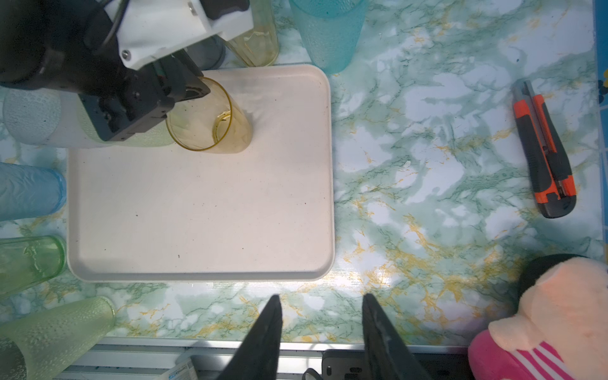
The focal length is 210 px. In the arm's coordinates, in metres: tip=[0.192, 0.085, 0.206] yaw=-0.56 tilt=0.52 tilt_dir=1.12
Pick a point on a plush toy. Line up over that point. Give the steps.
Plush toy: at (547, 343)
Spot straight below the gripper: (326, 232)
Offset right in the image ≈ 0.223 m
Offset up in the image ≈ -0.094 m
Image right, in the arm's axes = (cos(yaw), sin(yaw)) = (cos(-0.56), sin(-0.56)) = (0.847, -0.531)
Image up, in the arm's axes = (-sin(yaw), cos(yaw)) = (0.531, 0.847)
Move = offset right · image right + offset up · image up = 0.223 · (0.847, -0.531) + (-0.094) · (0.531, 0.847) = (0.139, -0.198) m
Target = tip + move = (0.192, 0.085) + (0.139, -0.198) = (0.331, -0.113) m
Distance to move = √(0.139² + (-0.198)²) = 0.242 m
Lined up already (within 0.02 m)? 0.242 ≥ 0.02, so no
